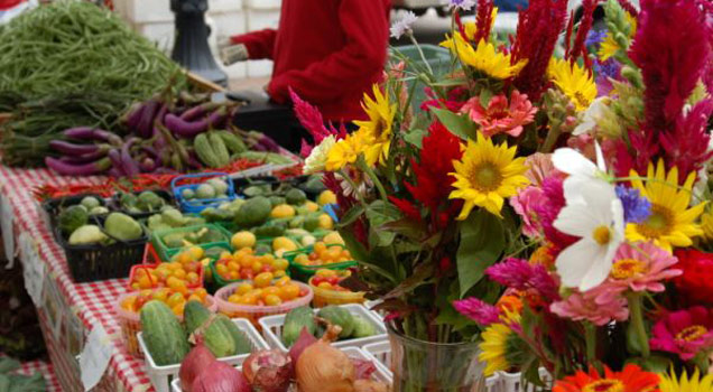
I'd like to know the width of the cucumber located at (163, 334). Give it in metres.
0.07 m

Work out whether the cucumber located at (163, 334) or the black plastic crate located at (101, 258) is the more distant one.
the black plastic crate

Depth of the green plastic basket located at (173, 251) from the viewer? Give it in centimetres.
291 cm

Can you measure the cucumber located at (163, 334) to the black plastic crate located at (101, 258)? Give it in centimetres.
55 cm

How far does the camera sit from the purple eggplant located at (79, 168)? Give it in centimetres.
370 cm

